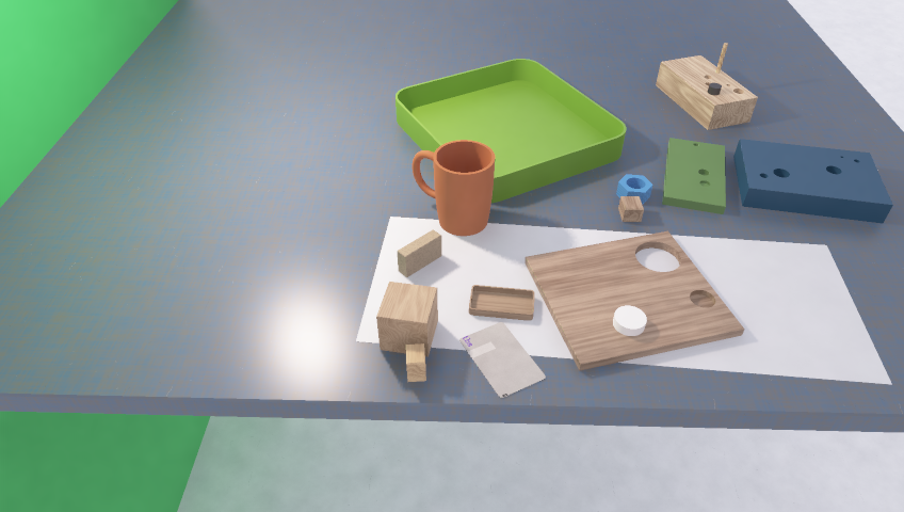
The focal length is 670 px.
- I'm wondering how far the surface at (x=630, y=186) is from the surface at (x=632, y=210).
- 2.8 inches
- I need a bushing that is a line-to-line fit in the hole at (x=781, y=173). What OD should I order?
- 0.8 inches
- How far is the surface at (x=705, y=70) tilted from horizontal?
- 2°
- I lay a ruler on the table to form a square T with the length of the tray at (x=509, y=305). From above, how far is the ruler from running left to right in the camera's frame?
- 82°
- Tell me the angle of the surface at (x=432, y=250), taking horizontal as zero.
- 90°
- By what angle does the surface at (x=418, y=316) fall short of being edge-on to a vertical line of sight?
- 89°
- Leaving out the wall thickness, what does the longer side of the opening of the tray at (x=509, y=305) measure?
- 2.7 inches
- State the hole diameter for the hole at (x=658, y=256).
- 2.1 inches
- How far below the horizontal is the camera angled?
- 42°
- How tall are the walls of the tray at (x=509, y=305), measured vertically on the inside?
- 0.3 inches
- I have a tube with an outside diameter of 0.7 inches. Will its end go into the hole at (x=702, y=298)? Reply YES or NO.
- YES
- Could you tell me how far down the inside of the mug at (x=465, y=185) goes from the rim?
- 3.7 inches
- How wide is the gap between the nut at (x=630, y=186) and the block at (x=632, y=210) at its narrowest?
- 0.4 inches
